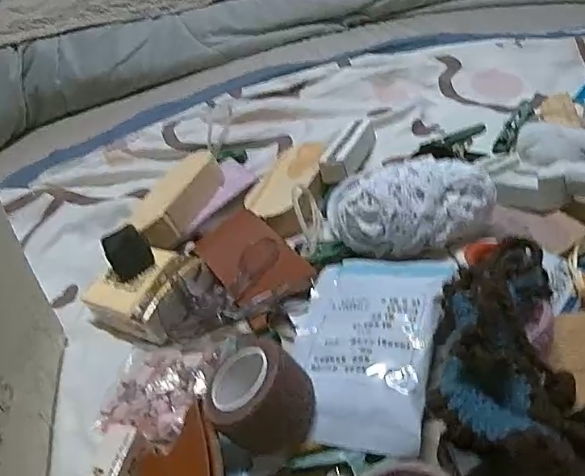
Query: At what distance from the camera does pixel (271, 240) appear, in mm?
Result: About 292 millimetres from the camera.
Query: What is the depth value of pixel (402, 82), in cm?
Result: The depth is 44.2 centimetres.
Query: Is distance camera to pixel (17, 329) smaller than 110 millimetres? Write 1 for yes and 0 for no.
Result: 0
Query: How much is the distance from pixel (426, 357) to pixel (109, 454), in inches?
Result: That's roughly 5.8 inches.
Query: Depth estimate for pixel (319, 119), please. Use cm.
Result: 41.9 centimetres from the camera.
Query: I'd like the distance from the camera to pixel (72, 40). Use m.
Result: Depth: 0.671 metres.
